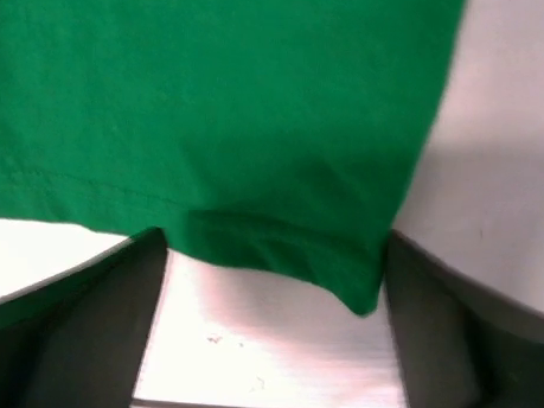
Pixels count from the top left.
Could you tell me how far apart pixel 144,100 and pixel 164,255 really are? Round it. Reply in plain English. The distance from pixel 144,100 to pixel 164,255 is 5cm.
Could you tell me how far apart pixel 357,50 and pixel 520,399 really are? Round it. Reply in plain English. The distance from pixel 357,50 to pixel 520,399 is 9cm.
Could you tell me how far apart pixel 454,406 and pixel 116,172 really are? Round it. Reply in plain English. The distance from pixel 454,406 to pixel 116,172 is 13cm.
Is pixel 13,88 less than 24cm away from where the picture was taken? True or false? True.
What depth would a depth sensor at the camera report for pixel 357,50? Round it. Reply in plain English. In camera coordinates, pixel 357,50 has a depth of 12cm.
